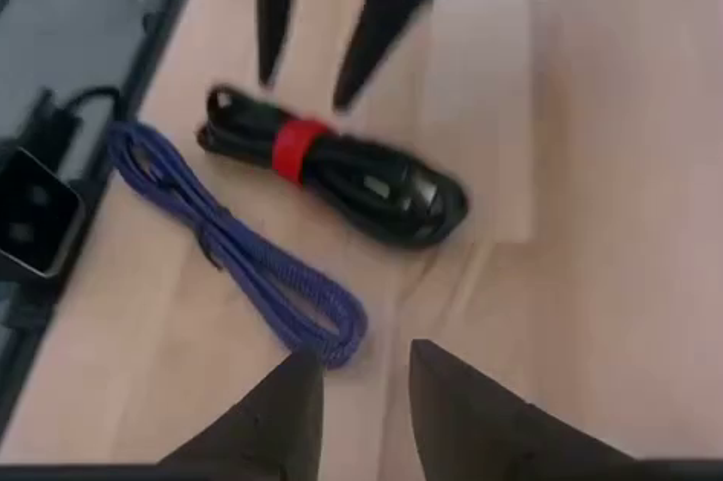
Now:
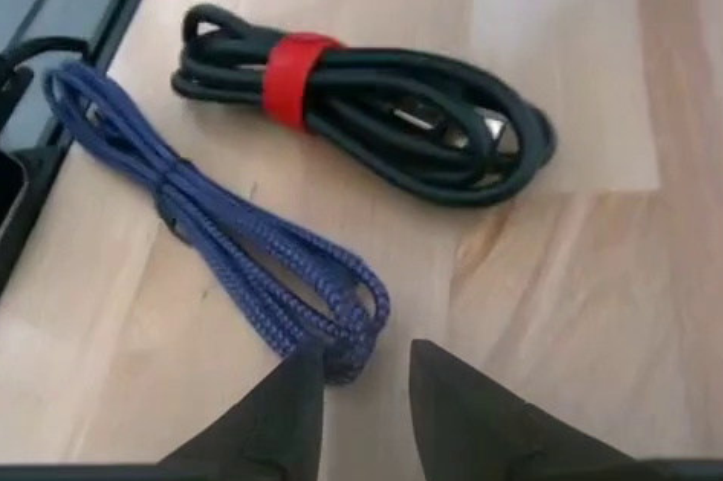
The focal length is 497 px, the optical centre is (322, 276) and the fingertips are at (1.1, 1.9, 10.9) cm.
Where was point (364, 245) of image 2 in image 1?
[341, 271]
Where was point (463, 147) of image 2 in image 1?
[408, 209]
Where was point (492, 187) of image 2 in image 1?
[426, 236]
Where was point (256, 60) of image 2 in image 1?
[267, 136]
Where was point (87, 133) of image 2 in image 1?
[139, 177]
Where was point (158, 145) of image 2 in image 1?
[205, 195]
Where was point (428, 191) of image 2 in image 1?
[386, 237]
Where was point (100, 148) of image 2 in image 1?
[151, 191]
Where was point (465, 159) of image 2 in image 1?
[409, 218]
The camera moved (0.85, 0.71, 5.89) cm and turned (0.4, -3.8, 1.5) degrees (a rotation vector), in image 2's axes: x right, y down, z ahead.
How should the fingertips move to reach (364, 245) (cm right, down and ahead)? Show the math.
In image 1: (341, 271)
Lens distortion: small
With the camera's turn undone = (341, 271) rotated by (-0.4, 3.8, -1.5) degrees = (374, 274)
Parallax in y = 274 - 245 = 29 px
Pixels from centre = 274 - 276 = -2 px
Depth = (focal length * move down - pixels from centre * move ahead) / parallax = (497 * 0.71 - (-2) * 5.89) / 29 = (352.87 - (-11.78)) / 29 = 364.65 / 29 = 12.6 cm
Right of the camera = (x - centre x) * depth / focal length = (364 - 322) * 12.6 / 497 = 1.1 cm
Down from the camera = (y - centre y) * depth / focal length = (245 - 276) * 12.6 / 497 = -0.8 cm
Offset = (right, down, depth) - fingertips = (1.1, -0.8, 12.6) - (1.1, 1.9, 10.9) = (0.0, -2.7, 1.7) cm
Between the fingers? no
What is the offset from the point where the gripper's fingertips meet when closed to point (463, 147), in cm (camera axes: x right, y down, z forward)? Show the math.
In image 1: (408, 209)
Lens distortion: small
With the camera's turn undone = (408, 209) rotated by (-0.4, 3.8, -1.5) degrees = (441, 209)
Parallax in y = 209 - 147 = 62 px
Pixels from centre = 209 - 276 = -67 px
Depth = (focal length * move down - pixels from centre * move ahead) / parallax = (497 * 0.71 - (-67) * 5.89) / 62 = (352.87 - (-394.63)) / 62 = 747.5 / 62 = 12.1 cm
Right of the camera = (x - centre x) * depth / focal length = (463 - 322) * 12.1 / 497 = 3.4 cm
Down from the camera = (y - centre y) * depth / focal length = (147 - 276) * 12.1 / 497 = -3.1 cm
Offset = (right, down, depth) - fingertips = (3.4, -3.1, 12.1) - (1.1, 1.9, 10.9) = (2.3, -5.0, 1.2) cm
Between the fingers? no
